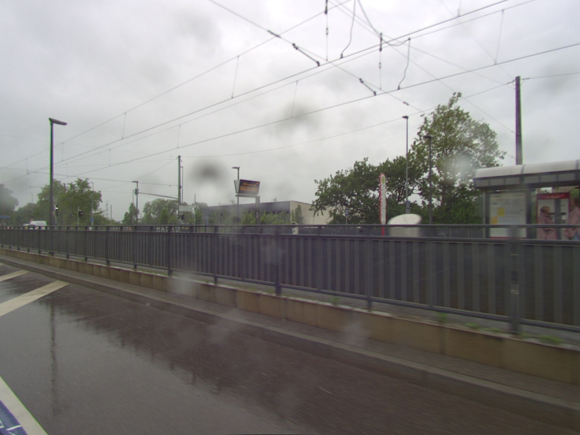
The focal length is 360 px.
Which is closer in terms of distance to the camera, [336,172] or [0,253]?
[0,253]

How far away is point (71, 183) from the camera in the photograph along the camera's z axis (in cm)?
7510

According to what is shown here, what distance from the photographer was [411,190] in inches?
1416

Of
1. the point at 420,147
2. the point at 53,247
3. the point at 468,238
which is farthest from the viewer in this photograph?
the point at 420,147

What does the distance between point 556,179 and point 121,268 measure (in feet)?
41.5

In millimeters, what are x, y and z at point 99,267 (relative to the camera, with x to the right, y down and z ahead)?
(-4737, 1213, 8735)

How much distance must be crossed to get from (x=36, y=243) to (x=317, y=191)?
1005 inches

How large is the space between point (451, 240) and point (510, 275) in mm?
12552

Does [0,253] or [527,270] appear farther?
[0,253]

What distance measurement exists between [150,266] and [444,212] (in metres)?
25.8

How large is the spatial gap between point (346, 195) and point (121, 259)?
92.7ft

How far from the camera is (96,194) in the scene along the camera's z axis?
76.7 metres

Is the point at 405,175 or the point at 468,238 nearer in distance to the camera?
the point at 468,238

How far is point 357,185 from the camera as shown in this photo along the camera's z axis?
113ft

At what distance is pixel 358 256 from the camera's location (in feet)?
14.2

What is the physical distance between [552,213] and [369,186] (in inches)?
867

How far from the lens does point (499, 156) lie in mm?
27268

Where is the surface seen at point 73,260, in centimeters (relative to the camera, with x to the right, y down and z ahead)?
(-618, 120, 1002)

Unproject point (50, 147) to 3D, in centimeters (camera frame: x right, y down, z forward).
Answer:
(-849, -240, 1236)

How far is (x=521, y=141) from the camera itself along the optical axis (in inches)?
1031

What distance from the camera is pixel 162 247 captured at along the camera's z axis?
7.07 metres

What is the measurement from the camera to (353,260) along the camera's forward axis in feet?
14.3

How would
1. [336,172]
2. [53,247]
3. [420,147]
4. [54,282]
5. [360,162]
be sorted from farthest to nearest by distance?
1. [336,172]
2. [360,162]
3. [420,147]
4. [53,247]
5. [54,282]
